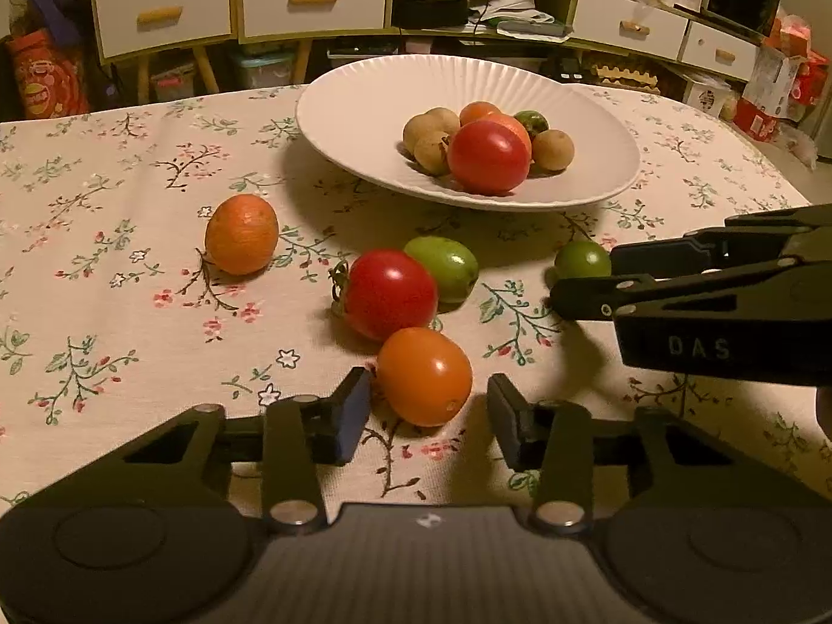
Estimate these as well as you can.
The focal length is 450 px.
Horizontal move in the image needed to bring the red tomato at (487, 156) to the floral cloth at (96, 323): left.
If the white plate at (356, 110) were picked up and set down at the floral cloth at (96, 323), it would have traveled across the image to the left.
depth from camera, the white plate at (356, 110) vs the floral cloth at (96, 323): farther
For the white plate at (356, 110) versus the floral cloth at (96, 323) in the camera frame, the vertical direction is up.
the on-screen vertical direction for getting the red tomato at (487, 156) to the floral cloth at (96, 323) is down
